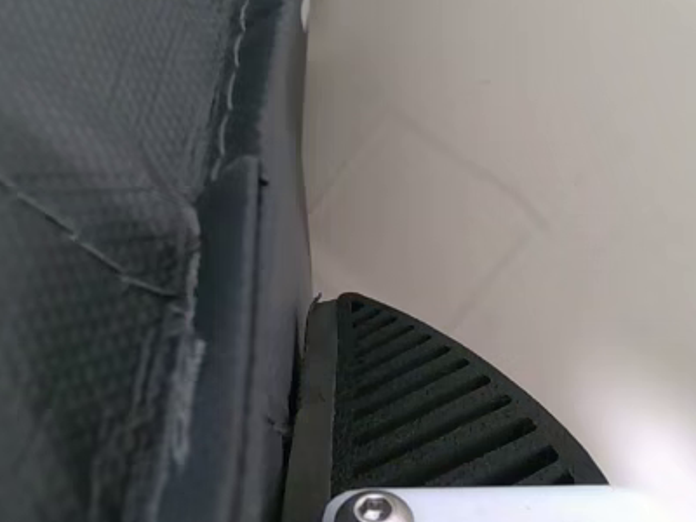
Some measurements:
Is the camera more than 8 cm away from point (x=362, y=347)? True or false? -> True
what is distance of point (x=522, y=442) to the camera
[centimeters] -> Depth: 8.2 cm.
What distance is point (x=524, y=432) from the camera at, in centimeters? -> Maybe 8.5 cm.
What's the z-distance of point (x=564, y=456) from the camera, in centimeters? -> That's 8.0 cm.
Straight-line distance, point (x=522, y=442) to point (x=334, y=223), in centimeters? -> Looks like 13.0 cm.
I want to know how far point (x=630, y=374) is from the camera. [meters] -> Approximately 0.148 m.
